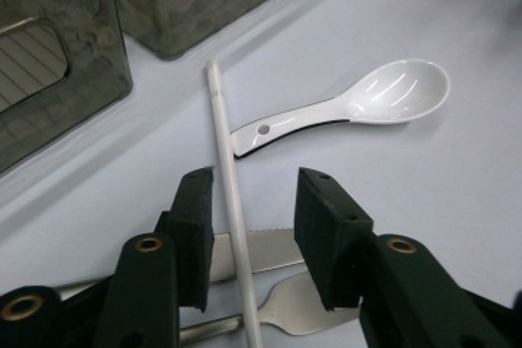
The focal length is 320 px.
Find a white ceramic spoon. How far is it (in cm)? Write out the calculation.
Pixel: (399, 93)
Endpoints: (245, 124), (448, 81)
Apparent size = √((448 − 245)² + (124 − 81)²) = 208 px
Actual size ≈ 12.1 cm
Distance from the camera = focal length × actual size / apparent size = 320 × 12.1 / 208 = 18.6 cm
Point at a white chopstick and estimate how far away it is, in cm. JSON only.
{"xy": [213, 73], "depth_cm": 20.4}
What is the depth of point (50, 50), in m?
0.208
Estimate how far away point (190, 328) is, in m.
0.126
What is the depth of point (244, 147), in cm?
17.2
